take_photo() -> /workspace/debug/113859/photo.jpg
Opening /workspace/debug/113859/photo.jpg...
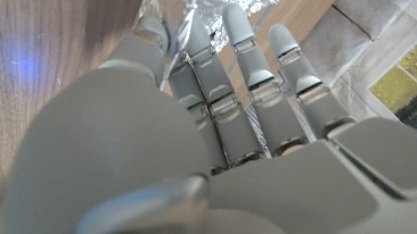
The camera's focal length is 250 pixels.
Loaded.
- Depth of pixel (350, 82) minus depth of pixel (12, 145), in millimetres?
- 301 mm.
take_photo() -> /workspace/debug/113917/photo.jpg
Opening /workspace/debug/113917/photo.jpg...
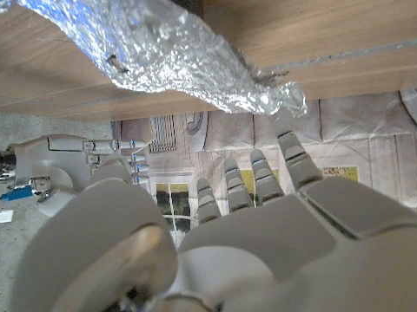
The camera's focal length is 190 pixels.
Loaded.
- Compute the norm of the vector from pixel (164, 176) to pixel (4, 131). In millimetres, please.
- 513 mm.
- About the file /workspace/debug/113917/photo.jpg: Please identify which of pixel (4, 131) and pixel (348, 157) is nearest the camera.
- Pixel (348, 157).
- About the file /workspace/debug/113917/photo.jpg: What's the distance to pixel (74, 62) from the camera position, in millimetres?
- 297 mm.
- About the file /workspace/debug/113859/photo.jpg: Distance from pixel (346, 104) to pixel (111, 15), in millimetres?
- 581 mm.
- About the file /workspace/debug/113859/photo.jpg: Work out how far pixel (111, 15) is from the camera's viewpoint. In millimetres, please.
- 235 mm.
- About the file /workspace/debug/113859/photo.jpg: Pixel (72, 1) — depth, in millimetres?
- 204 mm.
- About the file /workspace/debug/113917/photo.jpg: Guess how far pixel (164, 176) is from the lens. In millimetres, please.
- 793 mm.
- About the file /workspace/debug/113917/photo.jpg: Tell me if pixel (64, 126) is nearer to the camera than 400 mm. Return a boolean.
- False
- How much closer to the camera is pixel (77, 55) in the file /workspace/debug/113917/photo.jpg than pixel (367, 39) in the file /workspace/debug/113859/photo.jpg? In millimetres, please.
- 265 mm.
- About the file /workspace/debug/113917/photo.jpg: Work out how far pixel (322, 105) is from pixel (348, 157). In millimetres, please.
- 140 mm.
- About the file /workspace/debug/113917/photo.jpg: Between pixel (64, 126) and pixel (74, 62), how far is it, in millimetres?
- 605 mm.
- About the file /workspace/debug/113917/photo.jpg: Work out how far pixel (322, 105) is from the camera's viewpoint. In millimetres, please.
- 513 mm.
